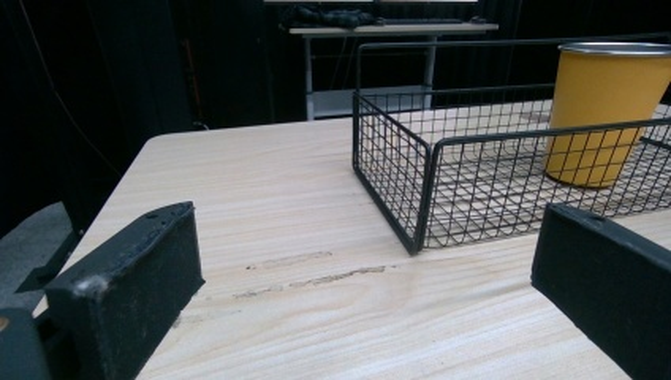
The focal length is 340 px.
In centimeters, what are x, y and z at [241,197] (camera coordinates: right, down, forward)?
(-8.5, 0.6, 30.8)

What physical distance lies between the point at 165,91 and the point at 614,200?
142.5 cm

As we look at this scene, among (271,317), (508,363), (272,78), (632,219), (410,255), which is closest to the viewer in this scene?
(508,363)

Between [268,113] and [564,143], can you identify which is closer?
[564,143]

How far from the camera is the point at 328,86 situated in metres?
1.745

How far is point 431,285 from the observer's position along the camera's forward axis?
0.204 meters

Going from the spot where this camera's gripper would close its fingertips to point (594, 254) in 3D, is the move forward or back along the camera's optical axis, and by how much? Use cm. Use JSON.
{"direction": "back", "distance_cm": 4.8}

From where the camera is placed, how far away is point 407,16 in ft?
5.566

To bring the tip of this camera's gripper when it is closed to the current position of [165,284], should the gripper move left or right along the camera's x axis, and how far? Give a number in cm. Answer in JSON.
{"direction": "left", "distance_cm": 4.4}

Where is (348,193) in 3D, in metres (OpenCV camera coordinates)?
(0.012, 0.003, 0.309)

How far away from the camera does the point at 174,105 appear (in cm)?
136.0

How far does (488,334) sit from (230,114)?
66.91 inches

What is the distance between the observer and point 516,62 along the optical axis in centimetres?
168.4

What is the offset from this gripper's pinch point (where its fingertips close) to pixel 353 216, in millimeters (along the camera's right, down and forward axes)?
(5, 13, 162)

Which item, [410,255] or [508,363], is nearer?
[508,363]

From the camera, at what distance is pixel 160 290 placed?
6.7 centimetres

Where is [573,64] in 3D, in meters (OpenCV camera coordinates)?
(0.200, -0.106, 0.286)

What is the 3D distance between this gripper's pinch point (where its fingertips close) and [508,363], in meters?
0.111

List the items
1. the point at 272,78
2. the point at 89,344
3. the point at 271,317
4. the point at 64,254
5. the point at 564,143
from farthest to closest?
the point at 272,78 → the point at 64,254 → the point at 564,143 → the point at 271,317 → the point at 89,344

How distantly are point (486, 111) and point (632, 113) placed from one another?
27.5cm

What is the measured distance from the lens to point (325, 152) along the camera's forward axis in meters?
0.401

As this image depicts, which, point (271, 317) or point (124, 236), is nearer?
point (124, 236)

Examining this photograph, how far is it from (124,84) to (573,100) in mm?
1426

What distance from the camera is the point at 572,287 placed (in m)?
0.070

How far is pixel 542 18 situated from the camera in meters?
1.681

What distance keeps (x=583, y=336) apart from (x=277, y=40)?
1.642 meters

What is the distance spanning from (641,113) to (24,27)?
1.380 meters
